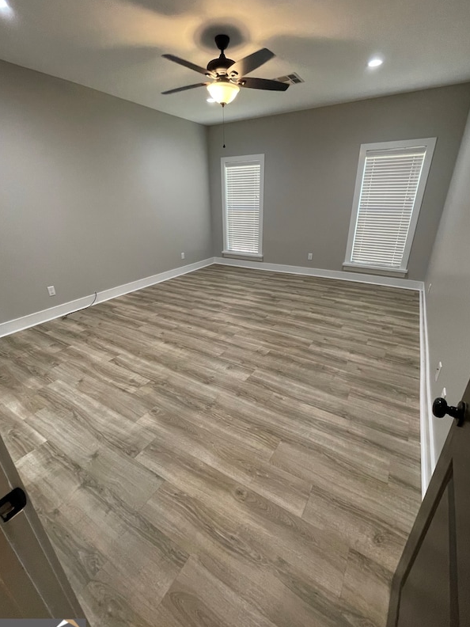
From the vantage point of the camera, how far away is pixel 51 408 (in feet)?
6.62

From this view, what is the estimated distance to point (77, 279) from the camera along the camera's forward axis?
12.2ft

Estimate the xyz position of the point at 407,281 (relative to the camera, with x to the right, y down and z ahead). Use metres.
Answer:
(2.78, -0.51, 4.33)

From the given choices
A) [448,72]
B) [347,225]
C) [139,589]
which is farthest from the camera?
[347,225]

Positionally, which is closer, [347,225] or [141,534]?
[141,534]

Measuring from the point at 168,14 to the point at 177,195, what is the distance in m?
3.01

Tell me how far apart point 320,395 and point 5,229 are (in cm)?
360

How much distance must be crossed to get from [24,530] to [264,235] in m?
5.31

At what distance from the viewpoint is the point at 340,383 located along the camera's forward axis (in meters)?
2.25

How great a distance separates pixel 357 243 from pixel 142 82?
147 inches

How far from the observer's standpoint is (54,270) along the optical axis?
346 cm

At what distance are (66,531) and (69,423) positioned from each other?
75 centimetres

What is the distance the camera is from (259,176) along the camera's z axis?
5034mm

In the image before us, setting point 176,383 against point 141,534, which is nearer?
point 141,534

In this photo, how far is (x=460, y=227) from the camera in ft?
7.07

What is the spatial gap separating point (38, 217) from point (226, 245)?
11.4 feet

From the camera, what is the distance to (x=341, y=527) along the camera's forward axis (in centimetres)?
126

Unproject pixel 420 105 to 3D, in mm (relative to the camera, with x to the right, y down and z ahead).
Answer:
(2468, -2760, 3591)

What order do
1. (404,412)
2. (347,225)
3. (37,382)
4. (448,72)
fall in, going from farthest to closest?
(347,225) > (448,72) > (37,382) > (404,412)

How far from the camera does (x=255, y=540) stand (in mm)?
1220

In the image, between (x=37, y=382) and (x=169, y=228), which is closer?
(x=37, y=382)

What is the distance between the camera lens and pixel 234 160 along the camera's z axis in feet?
17.0

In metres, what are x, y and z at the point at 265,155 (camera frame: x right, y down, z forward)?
(0.54, -2.81, 4.84)
